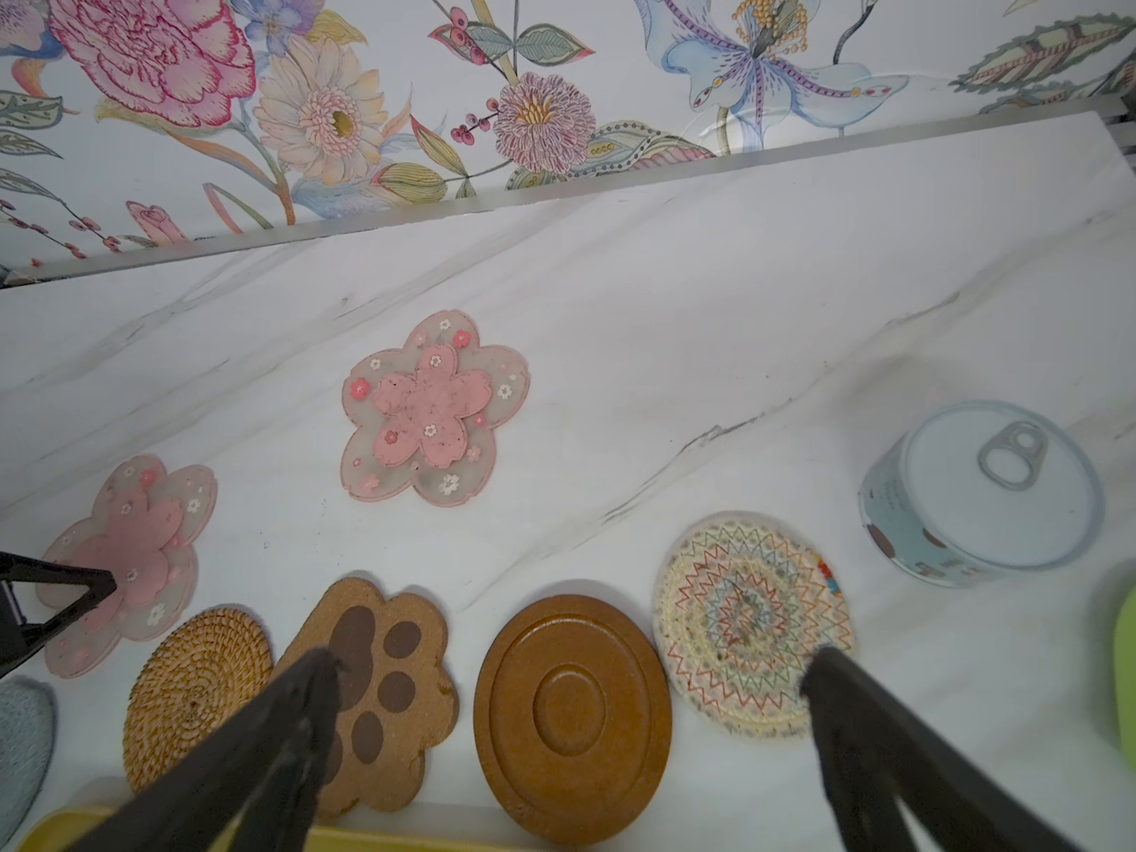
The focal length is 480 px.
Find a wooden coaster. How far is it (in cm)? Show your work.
Position in the image: (572, 694)
Endpoints: (474, 720), (671, 720)
Apparent span = 671 - 474 = 197 px
Actual span: about 10.7 cm
Depth = focal length * actual span / apparent span = 480 * 10.7 / 197 = 26.1 cm
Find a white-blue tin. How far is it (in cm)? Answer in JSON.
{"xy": [979, 498], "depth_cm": 21.2}
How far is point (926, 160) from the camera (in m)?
0.356
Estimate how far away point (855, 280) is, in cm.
33.1
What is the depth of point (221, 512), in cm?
36.8
